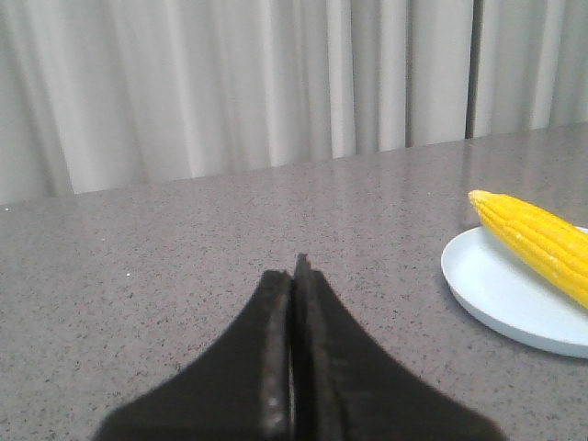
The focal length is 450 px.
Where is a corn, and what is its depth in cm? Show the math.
Pixel: (546, 241)
Edge pixels: (522, 258), (554, 215)
Apparent span = sqrt((554 - 522)^2 + (258 - 215)^2) = 54 px
Real span ≈ 4.8 cm
Depth = focal length * real span / apparent span = 450 * 4.8 / 54 = 40.0 cm
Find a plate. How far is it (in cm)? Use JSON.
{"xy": [492, 284], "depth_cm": 39.6}
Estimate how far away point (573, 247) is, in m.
0.361
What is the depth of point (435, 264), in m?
0.437
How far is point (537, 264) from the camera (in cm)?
38.1
